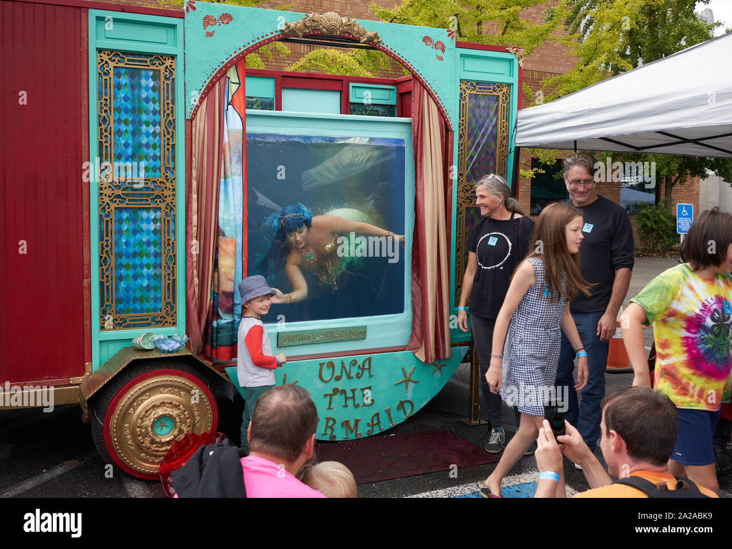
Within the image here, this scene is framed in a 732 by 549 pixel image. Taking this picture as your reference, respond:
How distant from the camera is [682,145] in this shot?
613 centimetres

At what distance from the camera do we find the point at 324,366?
5130mm

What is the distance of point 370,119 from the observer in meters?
5.36

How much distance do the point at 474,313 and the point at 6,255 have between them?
3.24 m

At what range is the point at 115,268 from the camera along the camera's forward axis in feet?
14.7

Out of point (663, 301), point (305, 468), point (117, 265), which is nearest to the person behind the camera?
point (305, 468)

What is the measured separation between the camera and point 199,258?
4636mm

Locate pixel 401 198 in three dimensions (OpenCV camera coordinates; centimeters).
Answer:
(30, -65, 555)

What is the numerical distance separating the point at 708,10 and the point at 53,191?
70.0 ft

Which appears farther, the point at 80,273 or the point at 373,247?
the point at 373,247

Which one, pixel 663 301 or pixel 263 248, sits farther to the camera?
pixel 263 248

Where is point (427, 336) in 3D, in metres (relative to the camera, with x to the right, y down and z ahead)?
(0.51, 0.51, 5.41)

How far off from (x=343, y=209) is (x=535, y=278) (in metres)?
2.10

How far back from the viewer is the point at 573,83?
1395 cm

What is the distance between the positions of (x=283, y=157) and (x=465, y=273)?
1716mm

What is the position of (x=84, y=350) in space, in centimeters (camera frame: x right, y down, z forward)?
(-191, 52, 444)

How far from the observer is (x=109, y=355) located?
451 cm

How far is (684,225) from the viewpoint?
938 cm

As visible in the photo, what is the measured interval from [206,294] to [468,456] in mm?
2250

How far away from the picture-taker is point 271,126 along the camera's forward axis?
16.6 feet

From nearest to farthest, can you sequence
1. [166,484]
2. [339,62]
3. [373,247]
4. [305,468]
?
[305,468] < [166,484] < [373,247] < [339,62]

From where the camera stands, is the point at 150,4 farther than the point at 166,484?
Yes

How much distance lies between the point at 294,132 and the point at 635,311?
3073mm
